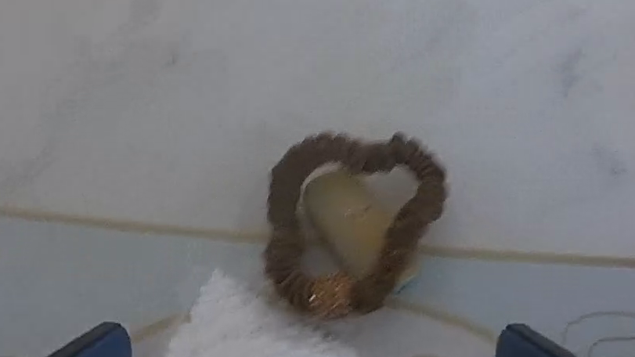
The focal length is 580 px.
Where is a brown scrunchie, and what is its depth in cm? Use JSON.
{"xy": [336, 293], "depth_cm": 18.7}
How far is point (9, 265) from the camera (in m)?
0.223
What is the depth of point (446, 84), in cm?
25.1
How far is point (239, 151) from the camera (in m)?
0.242
